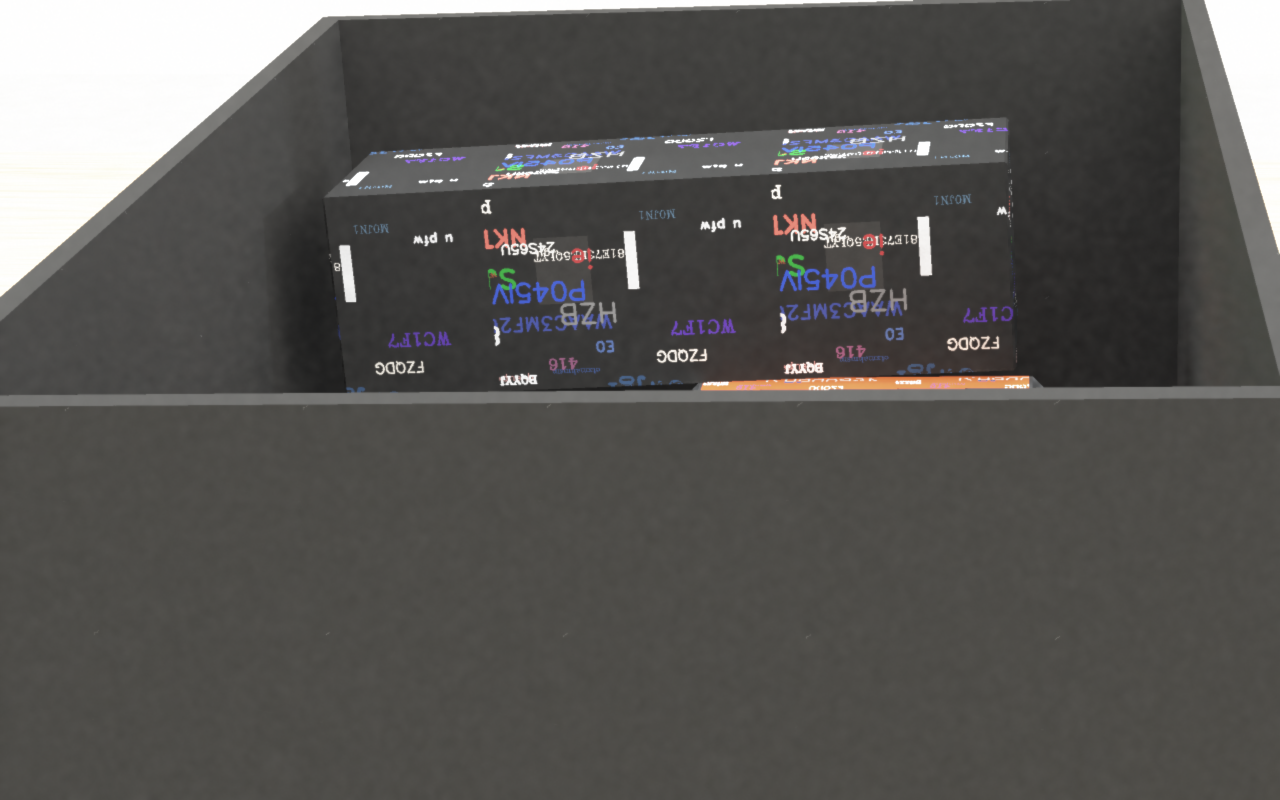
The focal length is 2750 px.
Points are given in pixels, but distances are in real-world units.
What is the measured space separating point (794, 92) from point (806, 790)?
1.308ft

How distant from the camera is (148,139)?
16.707 ft

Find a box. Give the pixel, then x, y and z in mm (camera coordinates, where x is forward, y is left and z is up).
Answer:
(677, 259), at (841, -11, 43)

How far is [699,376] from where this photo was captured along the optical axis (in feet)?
2.793

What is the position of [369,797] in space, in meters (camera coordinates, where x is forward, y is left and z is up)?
(0.599, 0.059, -0.087)

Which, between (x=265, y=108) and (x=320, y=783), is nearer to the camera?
(x=320, y=783)

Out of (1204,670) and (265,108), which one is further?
(265,108)

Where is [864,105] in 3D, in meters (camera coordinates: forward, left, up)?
(0.934, -0.076, 0.100)

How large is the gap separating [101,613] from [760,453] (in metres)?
0.149

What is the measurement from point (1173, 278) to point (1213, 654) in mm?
395

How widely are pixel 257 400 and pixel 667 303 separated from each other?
288 mm

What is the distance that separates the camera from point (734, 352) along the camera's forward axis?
0.848 m

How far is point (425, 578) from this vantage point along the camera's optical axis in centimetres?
57.9

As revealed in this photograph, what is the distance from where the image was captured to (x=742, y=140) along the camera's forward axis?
0.880 m

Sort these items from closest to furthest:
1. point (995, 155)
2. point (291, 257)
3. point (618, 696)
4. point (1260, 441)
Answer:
point (1260, 441) → point (618, 696) → point (995, 155) → point (291, 257)

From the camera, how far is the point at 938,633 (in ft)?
1.864

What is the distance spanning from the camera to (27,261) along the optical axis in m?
1.306

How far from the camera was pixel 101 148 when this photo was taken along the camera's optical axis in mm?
5046
